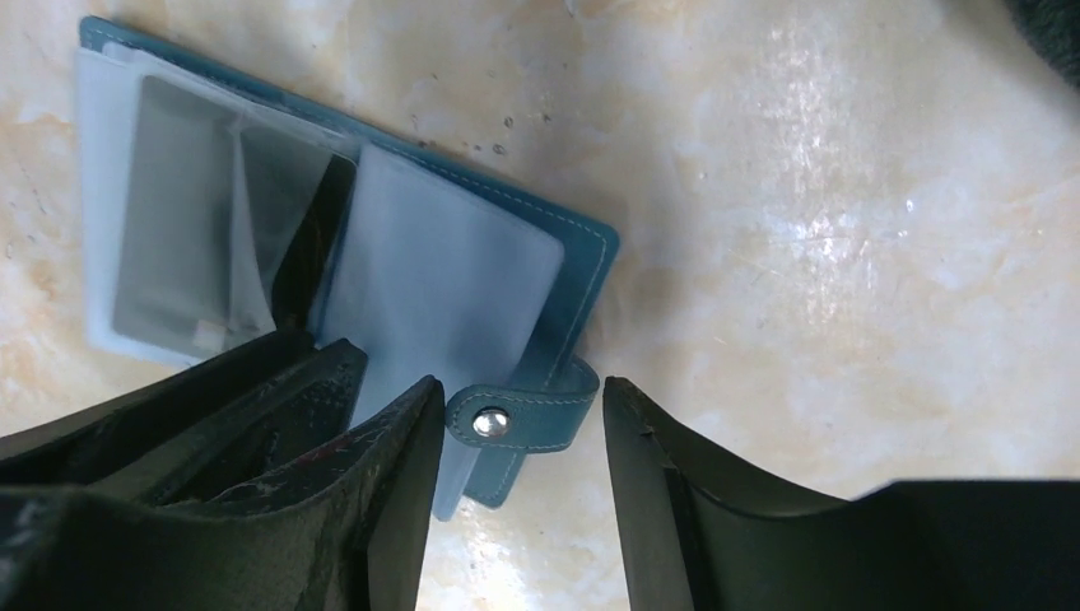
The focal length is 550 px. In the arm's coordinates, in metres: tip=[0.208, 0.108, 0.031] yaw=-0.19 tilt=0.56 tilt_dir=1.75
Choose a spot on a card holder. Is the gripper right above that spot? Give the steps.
Card holder: at (530, 385)
Going straight down, the gripper lands at: (525, 384)
Error right in the picture ~ -0.001 m
Error up in the picture ~ -0.004 m
Picture right, in the arm's axes = (cos(yaw), sin(yaw)) = (cos(-0.19), sin(-0.19)) = (0.982, -0.189)
Picture up, in the arm's axes = (-sin(yaw), cos(yaw)) = (0.189, 0.982)
Move = error right * picture right + error up * picture up = -0.001 * (0.982, -0.189) + (-0.004) * (0.189, 0.982) = (-0.002, -0.004) m
Target = tip + move = (0.208, 0.108) + (-0.002, -0.004) = (0.206, 0.104) m
Distance to move = sqrt((-0.002)**2 + (-0.004)**2) = 0.004 m
Lined up (within 0.02 m)? 0.004 < 0.02, so yes
